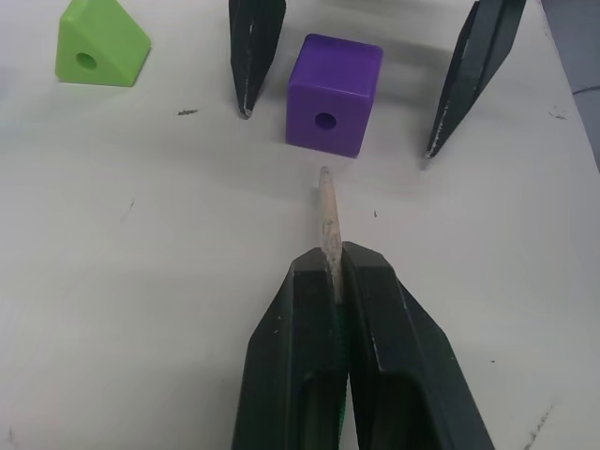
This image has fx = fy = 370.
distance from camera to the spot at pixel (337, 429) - 0.060 metres.
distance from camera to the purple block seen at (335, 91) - 0.113 metres.
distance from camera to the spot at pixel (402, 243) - 0.113 metres.
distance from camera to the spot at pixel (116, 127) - 0.135 metres.
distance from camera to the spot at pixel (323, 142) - 0.129 metres.
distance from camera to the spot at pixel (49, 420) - 0.085 metres.
